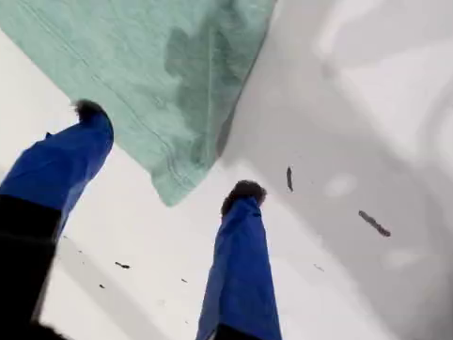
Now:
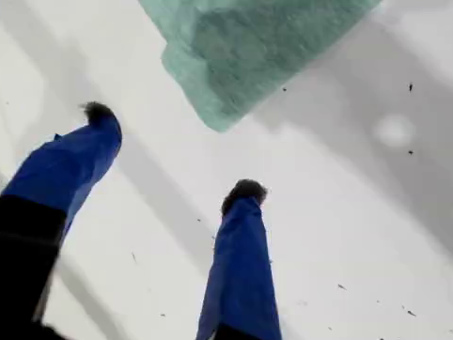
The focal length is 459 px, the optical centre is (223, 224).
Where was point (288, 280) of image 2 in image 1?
[144, 279]
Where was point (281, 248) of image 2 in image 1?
[131, 249]
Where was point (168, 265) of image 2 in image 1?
[55, 282]
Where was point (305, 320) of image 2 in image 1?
[168, 316]
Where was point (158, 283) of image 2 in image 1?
[51, 302]
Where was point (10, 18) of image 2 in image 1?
out of view
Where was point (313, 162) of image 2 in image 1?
[130, 167]
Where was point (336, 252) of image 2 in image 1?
[170, 245]
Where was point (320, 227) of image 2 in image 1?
[152, 224]
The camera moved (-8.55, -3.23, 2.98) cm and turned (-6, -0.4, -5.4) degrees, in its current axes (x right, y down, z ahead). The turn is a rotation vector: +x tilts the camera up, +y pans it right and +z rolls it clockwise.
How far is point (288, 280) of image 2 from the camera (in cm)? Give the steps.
Match in image 1: (144, 279)
Lens distortion: small
Without the rotation = (144, 279) rotated by (6, 0.4, 5.4) degrees = (145, 223)
Shift in x = 145 - 288 = -143 px
Pixels from centre = 145 - 223 = -78 px
Depth = (focal length · move right - pixels from centre · move ahead) / shift = (459 · (-8.55) - (-78) · 2.98) / (-143) = (-3924.45 - (-232.44)) / (-143) = -3692.01 / (-143) = 25.8 cm
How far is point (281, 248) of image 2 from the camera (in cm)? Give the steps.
Match in image 1: (131, 249)
Lens distortion: small
Without the rotation = (131, 249) rotated by (6, 0.4, 5.4) degrees = (135, 192)
Shift in x = 135 - 281 = -146 px
Pixels from centre = 135 - 223 = -88 px
Depth = (focal length · move right - pixels from centre · move ahead) / shift = (459 · (-8.55) - (-88) · 2.98) / (-146) = (-3924.45 - (-262.24)) / (-146) = -3662.21 / (-146) = 25.1 cm
